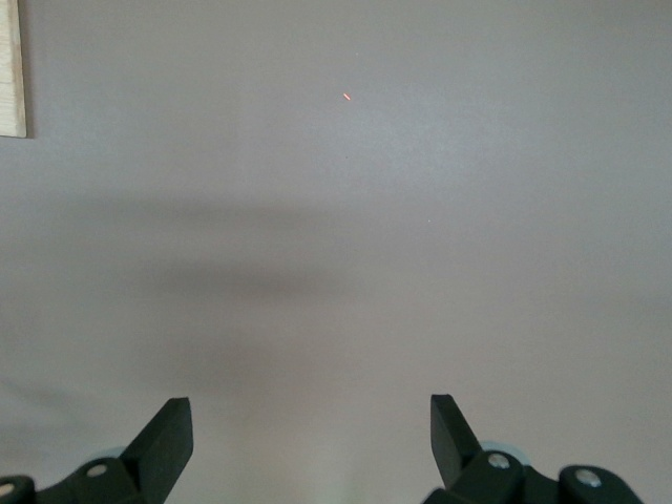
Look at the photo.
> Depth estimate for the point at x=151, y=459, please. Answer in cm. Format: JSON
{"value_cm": 11.8}
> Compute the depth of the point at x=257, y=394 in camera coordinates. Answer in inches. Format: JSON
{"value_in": 23.7}
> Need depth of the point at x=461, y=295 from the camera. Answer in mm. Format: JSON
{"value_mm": 569}
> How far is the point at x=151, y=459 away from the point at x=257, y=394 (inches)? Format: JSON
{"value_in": 20.1}
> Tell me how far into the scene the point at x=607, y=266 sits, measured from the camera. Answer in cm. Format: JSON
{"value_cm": 55.9}
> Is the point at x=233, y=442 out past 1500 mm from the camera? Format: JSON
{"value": false}
